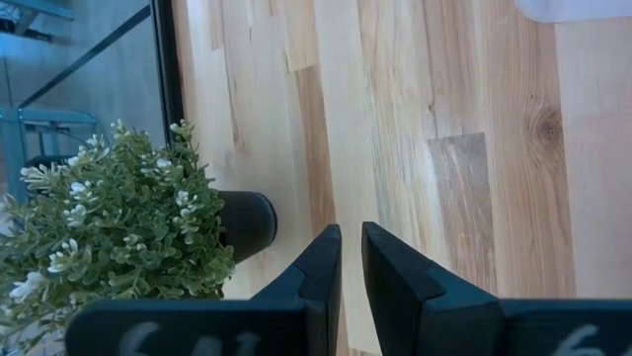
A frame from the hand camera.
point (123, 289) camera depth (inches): 7.0
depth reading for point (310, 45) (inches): 11.9
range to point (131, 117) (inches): 86.8
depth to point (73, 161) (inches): 7.5
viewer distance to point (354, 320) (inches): 11.8
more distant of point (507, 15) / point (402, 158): point (402, 158)
